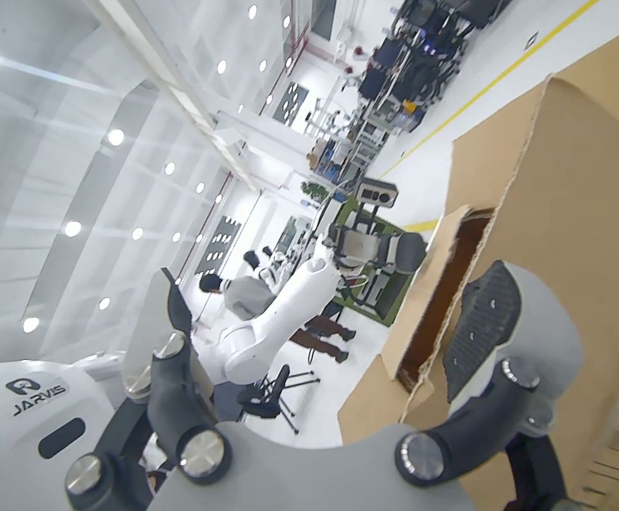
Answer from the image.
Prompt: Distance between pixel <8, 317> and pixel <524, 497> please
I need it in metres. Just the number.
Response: 6.297

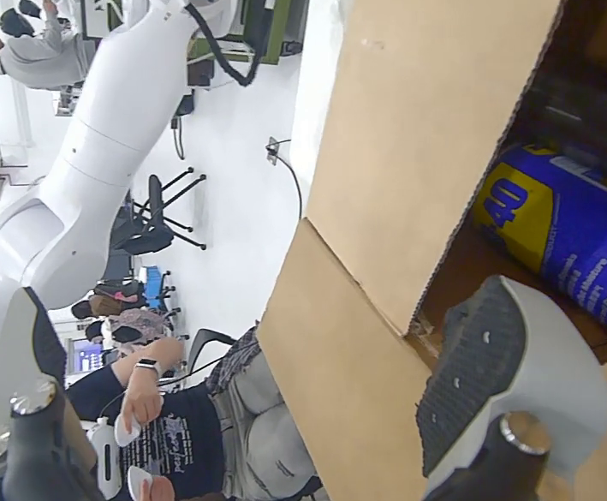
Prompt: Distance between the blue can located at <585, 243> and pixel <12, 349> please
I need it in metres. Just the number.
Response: 0.245

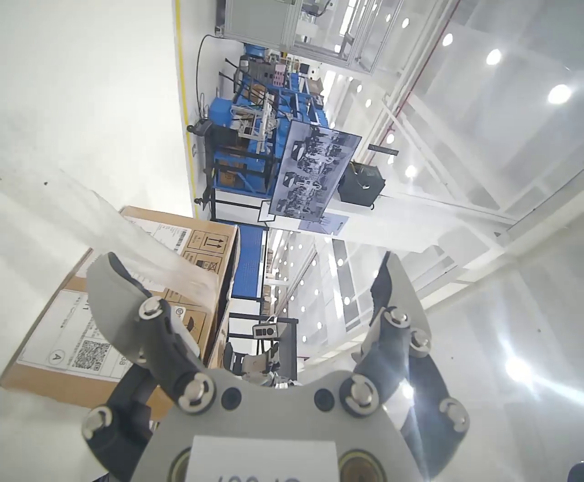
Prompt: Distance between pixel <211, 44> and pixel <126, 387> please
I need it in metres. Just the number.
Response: 3.552

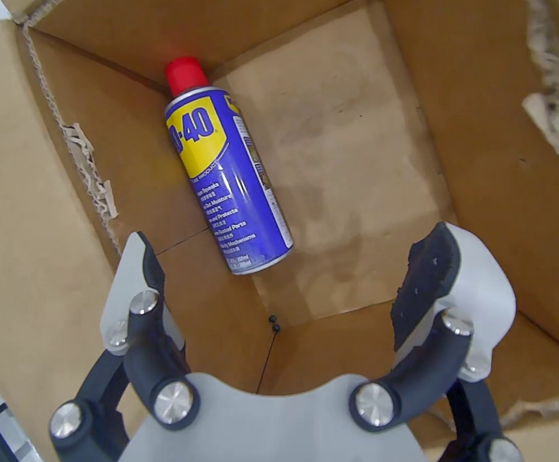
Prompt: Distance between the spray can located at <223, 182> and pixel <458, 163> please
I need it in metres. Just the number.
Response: 0.195

